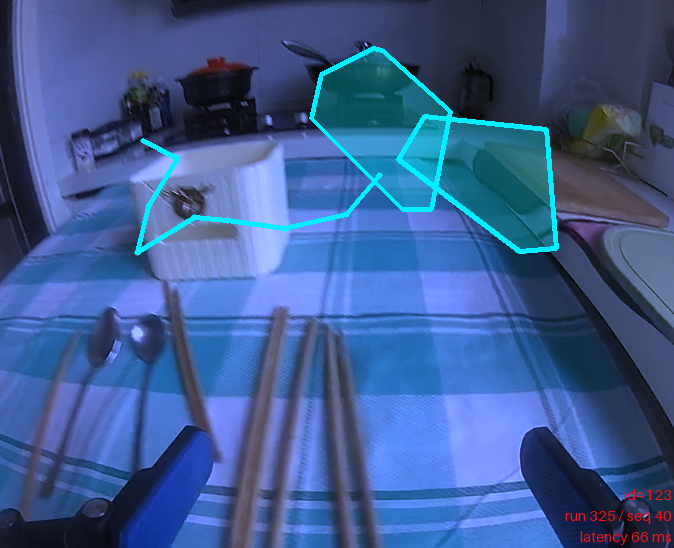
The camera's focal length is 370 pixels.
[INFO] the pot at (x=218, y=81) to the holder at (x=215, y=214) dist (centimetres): 76.0
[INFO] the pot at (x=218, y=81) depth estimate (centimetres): 91.2
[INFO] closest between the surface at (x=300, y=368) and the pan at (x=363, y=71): surface at (x=300, y=368)
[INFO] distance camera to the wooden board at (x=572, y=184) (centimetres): 45.2
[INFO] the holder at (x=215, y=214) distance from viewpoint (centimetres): 36.6
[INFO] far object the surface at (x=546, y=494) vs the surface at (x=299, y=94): surface at (x=299, y=94)
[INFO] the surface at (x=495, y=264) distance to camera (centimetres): 41.1
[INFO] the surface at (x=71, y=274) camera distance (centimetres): 45.5
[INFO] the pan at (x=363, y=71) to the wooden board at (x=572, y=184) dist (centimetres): 62.3
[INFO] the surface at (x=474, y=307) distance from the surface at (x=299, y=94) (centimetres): 115.8
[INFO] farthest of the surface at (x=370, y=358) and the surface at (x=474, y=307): surface at (x=474, y=307)
